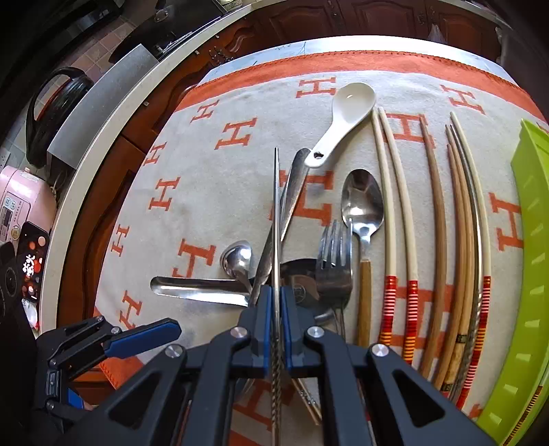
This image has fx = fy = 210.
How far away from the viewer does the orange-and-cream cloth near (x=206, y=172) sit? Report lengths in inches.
around 8.1 in
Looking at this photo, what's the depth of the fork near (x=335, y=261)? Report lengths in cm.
around 11.3 cm
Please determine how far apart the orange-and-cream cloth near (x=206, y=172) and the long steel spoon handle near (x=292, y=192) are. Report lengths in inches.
around 4.1 in
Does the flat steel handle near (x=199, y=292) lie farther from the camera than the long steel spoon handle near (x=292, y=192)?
no
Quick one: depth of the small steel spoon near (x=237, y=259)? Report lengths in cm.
around 14.8 cm
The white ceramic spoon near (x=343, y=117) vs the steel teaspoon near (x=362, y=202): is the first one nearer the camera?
no
